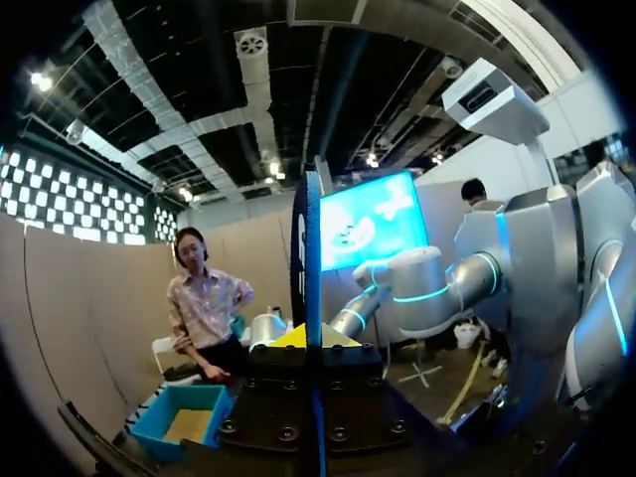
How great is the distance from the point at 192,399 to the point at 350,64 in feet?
16.634

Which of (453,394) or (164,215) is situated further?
(164,215)

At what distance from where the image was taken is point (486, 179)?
189.1 centimetres

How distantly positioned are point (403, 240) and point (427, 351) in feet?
4.682

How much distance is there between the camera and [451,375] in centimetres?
134.7

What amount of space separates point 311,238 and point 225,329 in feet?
3.865

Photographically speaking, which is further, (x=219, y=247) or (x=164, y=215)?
(x=164, y=215)

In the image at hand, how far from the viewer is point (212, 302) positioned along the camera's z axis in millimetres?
1021

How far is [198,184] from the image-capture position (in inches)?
235.68

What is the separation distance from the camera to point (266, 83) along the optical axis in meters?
3.096

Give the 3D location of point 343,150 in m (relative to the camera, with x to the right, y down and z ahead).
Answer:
(0.817, -2.821, 5.924)

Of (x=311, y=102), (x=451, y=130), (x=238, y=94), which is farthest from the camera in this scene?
(x=451, y=130)

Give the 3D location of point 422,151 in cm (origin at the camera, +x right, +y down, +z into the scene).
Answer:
(341.2, -294.7, 566.8)

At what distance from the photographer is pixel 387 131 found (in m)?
5.153

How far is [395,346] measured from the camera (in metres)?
2.200

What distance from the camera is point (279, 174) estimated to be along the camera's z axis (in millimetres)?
6450

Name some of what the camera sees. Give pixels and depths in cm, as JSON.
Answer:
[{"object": "insole", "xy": [313, 249], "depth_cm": 9.2}]

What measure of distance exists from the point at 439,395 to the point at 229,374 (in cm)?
158.9
